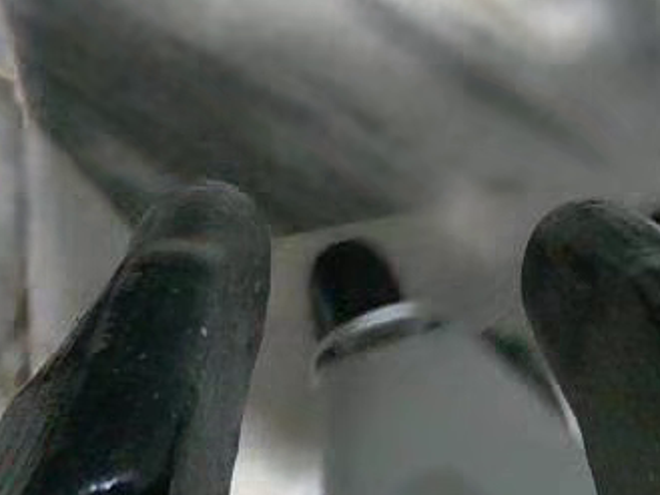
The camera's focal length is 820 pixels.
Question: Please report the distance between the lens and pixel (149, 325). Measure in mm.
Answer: approx. 66 mm

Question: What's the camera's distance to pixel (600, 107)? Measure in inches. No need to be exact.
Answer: approx. 25 in

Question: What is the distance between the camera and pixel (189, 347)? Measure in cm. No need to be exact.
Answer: approx. 7 cm

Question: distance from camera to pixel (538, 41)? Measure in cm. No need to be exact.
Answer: approx. 63 cm

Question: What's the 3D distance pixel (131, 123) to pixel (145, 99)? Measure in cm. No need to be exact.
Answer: approx. 2 cm

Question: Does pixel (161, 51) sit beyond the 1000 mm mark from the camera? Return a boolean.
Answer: false

